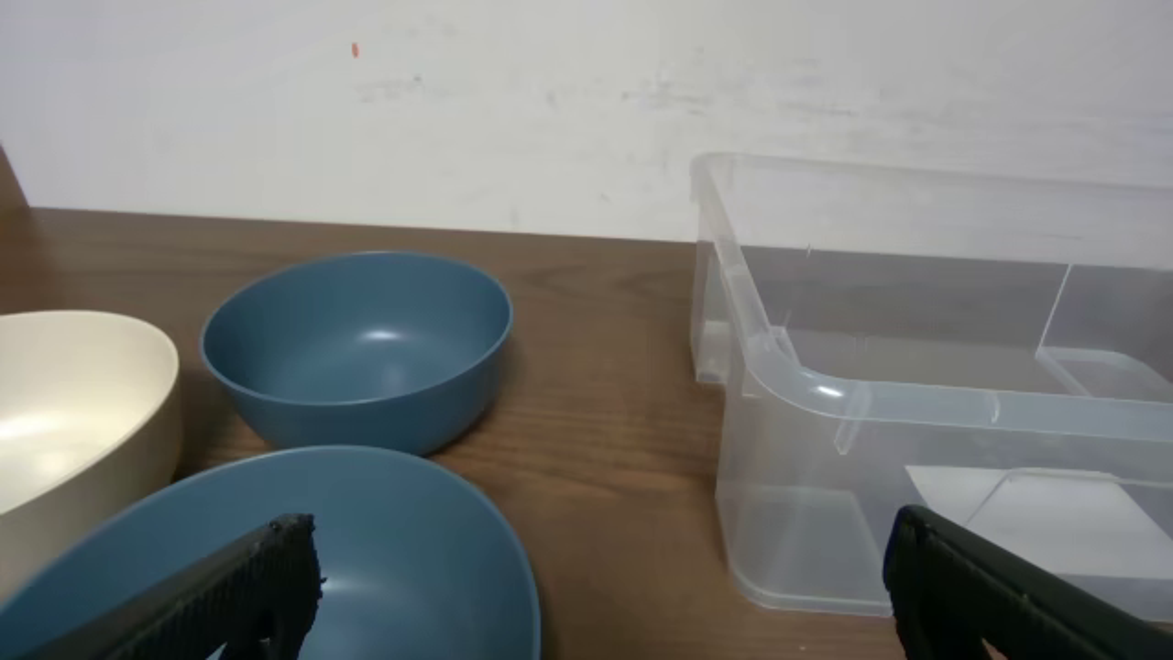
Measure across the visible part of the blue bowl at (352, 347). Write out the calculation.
True size: about 15.5 cm
Opposite edges: (202, 342), (498, 358)
Size in pixels = sqrt((498 - 202)^2 + (358 - 342)^2) = 296 px
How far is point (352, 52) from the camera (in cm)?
51.8
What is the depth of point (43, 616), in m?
0.193
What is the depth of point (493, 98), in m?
0.535
